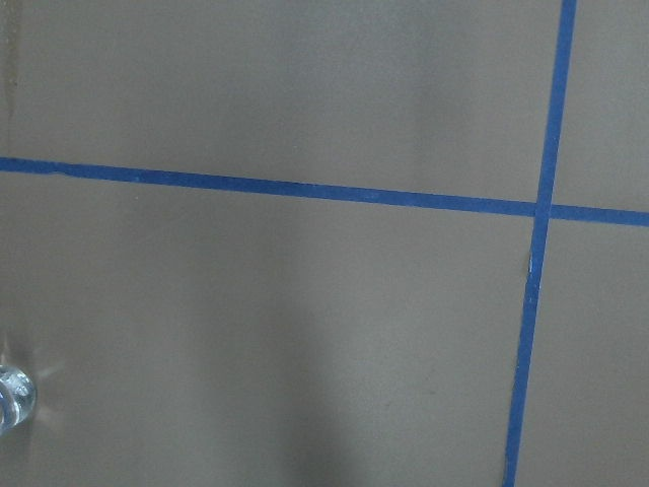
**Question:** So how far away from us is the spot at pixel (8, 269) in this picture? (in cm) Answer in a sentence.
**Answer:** It's about 34.6 cm away.

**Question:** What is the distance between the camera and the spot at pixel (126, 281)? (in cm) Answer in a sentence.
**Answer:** The camera is 34.4 cm from the spot at pixel (126, 281).

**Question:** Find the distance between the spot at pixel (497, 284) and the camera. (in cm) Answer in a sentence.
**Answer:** The camera is 33.6 cm from the spot at pixel (497, 284).

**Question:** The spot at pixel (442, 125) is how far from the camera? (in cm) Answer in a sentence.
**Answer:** That's 32.8 cm.

